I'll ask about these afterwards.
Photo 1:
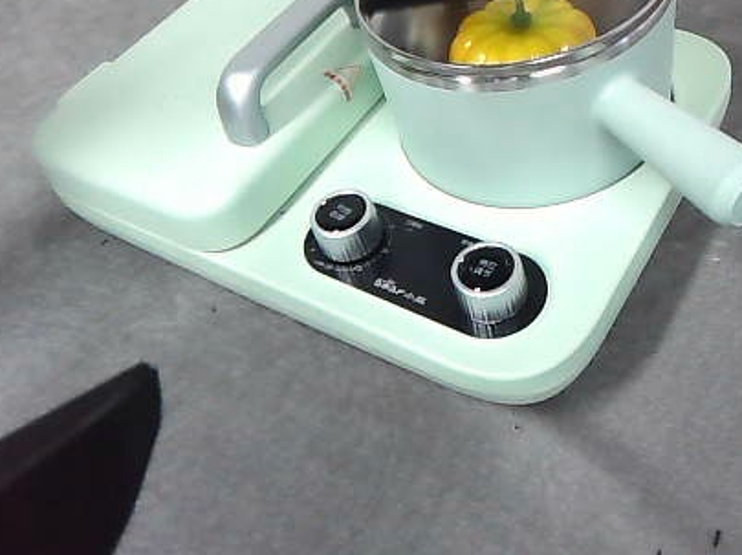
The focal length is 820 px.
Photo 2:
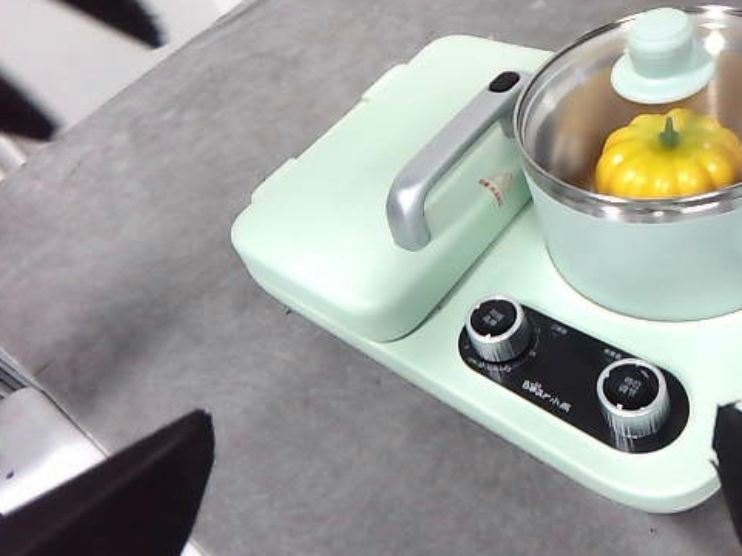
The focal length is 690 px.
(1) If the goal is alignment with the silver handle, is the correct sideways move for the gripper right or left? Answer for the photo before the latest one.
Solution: left
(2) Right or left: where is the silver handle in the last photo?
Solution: right
